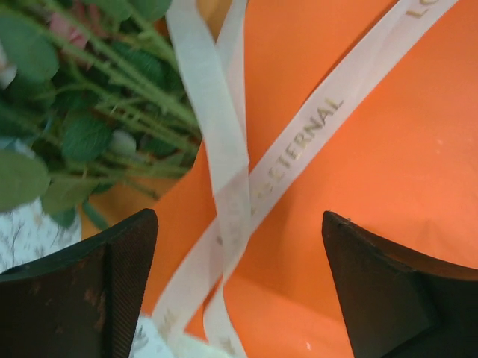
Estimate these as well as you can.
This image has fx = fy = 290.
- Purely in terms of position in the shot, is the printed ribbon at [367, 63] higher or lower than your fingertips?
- higher
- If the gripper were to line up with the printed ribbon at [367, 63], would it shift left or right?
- right
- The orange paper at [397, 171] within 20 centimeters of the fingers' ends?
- yes
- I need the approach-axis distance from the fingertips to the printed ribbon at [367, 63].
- 7.2 centimeters
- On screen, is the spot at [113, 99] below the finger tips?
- no
